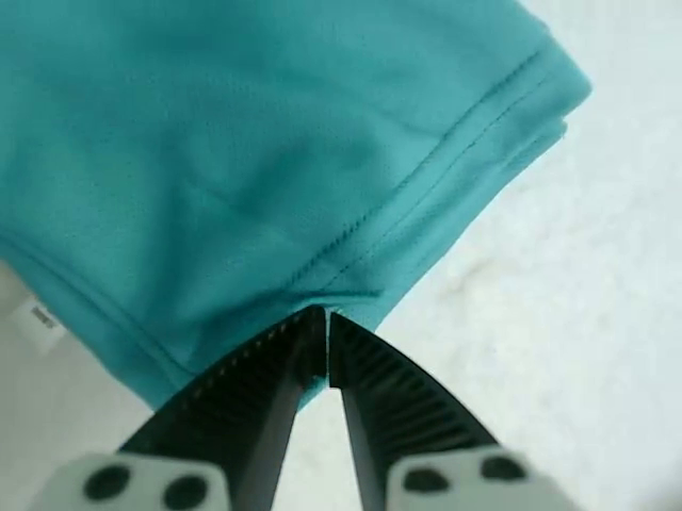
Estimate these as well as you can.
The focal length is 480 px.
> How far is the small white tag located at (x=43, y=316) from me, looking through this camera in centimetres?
The small white tag located at (x=43, y=316) sits about 14.5 cm away.
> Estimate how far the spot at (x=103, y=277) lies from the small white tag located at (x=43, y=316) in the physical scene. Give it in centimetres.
About 2.6 cm.
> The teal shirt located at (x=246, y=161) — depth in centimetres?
14.0 cm, roughly.
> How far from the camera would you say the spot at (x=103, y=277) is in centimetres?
It's about 13.8 cm away.
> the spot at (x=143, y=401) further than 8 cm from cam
Yes.
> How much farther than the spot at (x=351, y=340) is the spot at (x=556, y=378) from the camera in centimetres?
Around 5.0 cm deeper.
